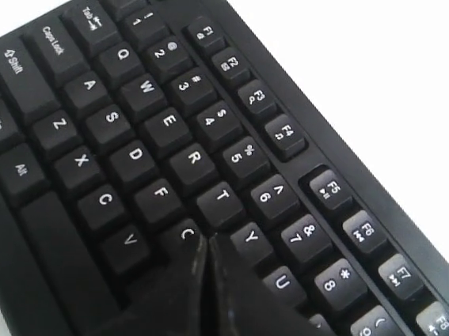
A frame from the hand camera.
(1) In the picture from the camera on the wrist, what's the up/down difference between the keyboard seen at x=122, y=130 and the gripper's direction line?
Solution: 3.5 cm up.
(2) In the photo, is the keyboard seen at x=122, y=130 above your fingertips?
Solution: Yes.
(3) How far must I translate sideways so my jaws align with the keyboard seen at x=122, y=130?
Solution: 3.3 cm left.
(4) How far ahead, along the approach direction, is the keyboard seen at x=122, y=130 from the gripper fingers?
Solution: Around 5.2 cm.
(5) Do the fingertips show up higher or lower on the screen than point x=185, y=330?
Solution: Higher.
